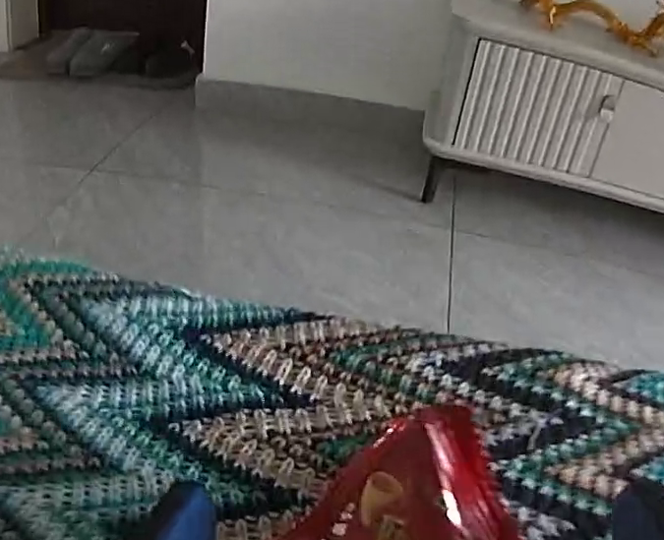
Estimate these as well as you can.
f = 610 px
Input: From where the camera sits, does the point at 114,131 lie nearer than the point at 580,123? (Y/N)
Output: N
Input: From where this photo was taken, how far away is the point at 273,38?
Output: Approx. 1.41 metres
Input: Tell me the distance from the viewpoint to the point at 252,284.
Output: Approx. 1.00 metres
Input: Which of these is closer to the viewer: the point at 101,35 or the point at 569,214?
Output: The point at 569,214
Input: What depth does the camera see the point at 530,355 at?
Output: Approx. 0.22 metres
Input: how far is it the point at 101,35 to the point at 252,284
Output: Approx. 1.34 metres
